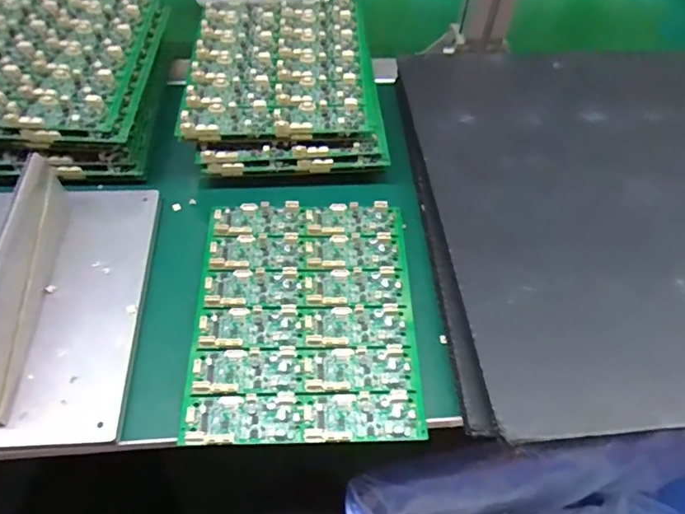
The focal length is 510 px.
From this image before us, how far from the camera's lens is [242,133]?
1.305ft

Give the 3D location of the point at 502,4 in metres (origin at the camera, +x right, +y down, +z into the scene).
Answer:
(0.144, -0.227, 0.463)

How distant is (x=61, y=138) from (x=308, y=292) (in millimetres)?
223

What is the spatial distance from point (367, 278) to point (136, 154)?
0.219 meters

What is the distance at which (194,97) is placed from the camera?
411mm

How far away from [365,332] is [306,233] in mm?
96

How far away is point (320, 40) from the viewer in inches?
18.00

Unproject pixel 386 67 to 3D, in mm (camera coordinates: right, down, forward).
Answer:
(44, -189, 511)

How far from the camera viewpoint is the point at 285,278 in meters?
0.375

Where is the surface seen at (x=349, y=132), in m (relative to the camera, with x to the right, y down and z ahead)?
(0.005, -0.097, 0.400)

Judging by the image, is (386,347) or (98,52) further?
(98,52)

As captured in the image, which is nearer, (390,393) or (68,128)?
(390,393)

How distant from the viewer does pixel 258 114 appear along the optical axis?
1.316 feet

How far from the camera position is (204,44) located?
17.60 inches

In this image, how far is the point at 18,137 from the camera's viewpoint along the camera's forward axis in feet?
1.305

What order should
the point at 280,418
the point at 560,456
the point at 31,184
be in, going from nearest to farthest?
the point at 280,418, the point at 31,184, the point at 560,456

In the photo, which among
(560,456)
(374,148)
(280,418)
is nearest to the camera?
(280,418)

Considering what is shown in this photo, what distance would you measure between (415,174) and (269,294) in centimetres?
16.8

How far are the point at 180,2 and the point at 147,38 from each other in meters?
0.089

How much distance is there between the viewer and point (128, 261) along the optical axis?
0.377 metres

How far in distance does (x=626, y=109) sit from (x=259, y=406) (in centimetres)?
40.1

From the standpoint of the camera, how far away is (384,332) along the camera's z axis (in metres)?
0.351

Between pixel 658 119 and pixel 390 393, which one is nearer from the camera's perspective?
pixel 390 393
